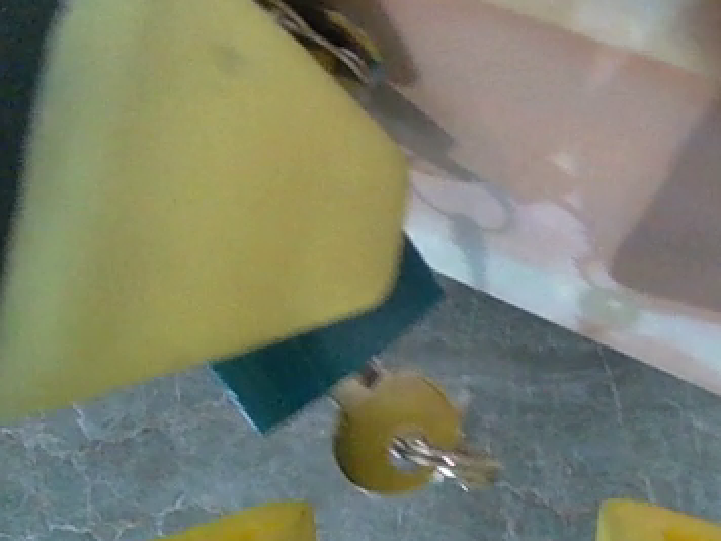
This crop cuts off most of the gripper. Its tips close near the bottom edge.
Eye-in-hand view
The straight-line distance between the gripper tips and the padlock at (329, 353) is 3 centimeters.
